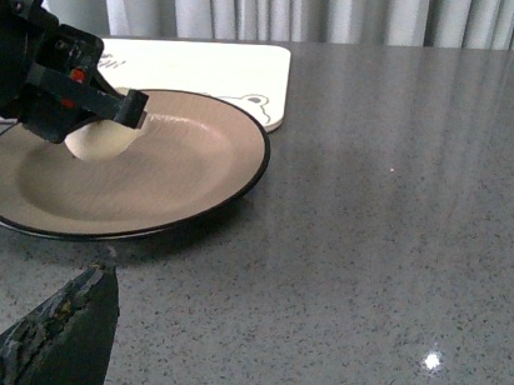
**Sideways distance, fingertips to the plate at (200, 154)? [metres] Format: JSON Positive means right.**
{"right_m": -0.068}

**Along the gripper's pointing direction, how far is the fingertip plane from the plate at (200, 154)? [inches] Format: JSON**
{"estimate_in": 11.8}

